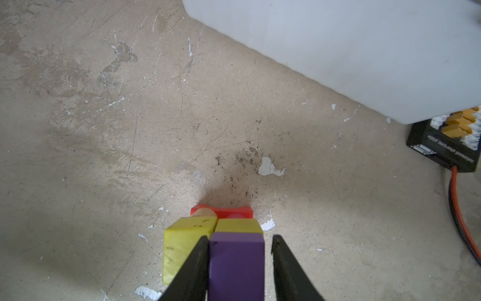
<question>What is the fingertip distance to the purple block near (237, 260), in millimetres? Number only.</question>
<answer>11</answer>
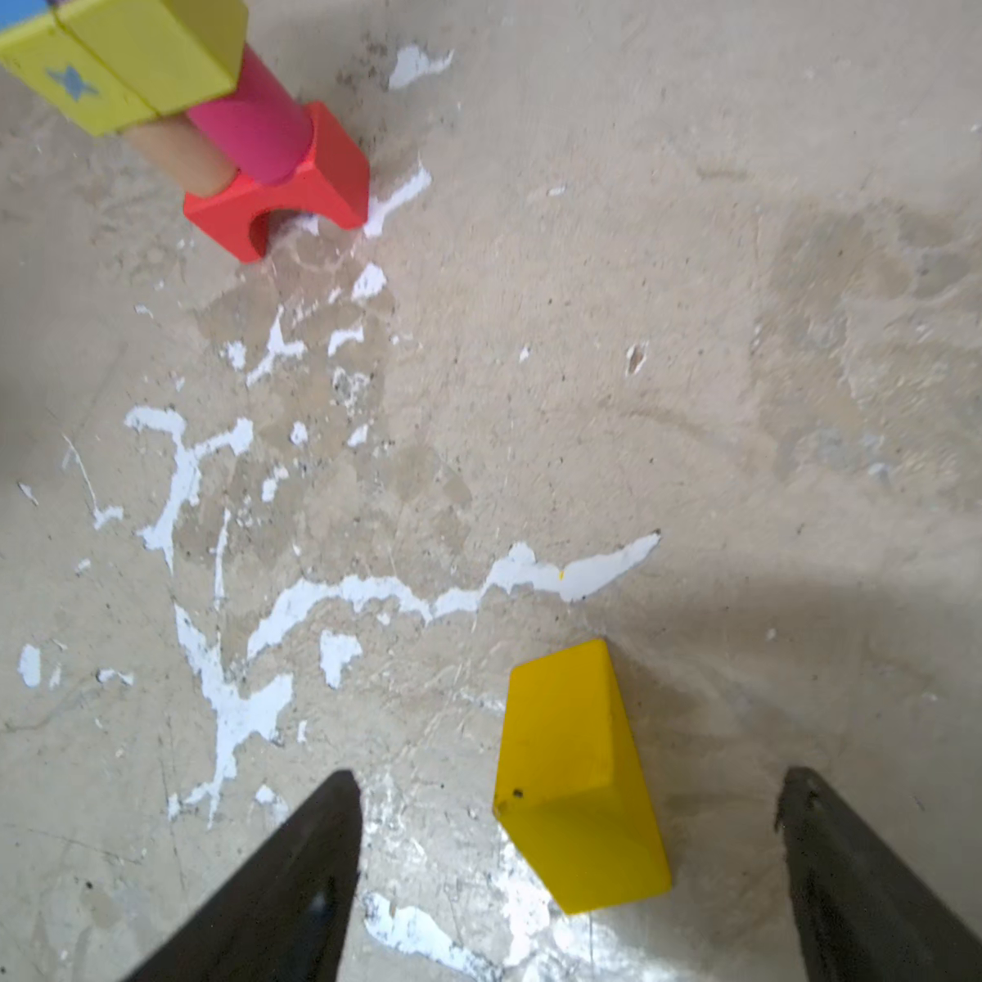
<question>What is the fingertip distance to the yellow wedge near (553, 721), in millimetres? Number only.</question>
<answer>41</answer>
